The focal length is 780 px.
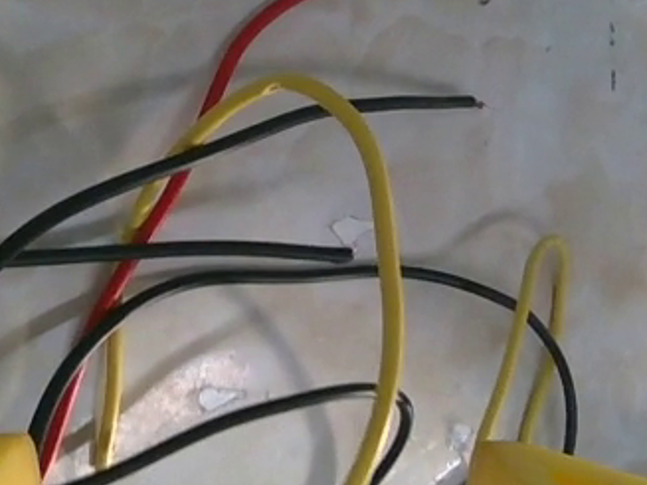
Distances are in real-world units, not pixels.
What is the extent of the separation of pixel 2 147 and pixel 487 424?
0.511 feet

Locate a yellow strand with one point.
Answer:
[380,248]

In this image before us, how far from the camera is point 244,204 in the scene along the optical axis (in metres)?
0.17

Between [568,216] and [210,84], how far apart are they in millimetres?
130

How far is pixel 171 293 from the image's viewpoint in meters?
0.16

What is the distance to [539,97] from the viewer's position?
231 mm

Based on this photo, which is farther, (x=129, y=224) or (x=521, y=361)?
(x=521, y=361)

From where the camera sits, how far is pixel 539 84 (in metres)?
0.23

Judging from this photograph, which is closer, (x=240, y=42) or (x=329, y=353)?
(x=240, y=42)

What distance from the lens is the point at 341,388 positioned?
0.19 m

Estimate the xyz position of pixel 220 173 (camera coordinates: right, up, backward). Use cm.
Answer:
(-2.3, 1.5, -16.9)

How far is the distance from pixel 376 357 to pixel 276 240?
4.5cm

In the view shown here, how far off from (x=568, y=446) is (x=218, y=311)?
5.41 inches

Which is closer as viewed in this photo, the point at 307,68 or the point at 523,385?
the point at 307,68

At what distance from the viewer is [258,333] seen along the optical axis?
179 millimetres

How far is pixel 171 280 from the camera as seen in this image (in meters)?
0.16

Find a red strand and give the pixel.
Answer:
(222, 80)

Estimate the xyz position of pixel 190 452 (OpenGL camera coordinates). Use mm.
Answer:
(-29, -46, -172)

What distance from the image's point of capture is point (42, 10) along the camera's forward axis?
141mm
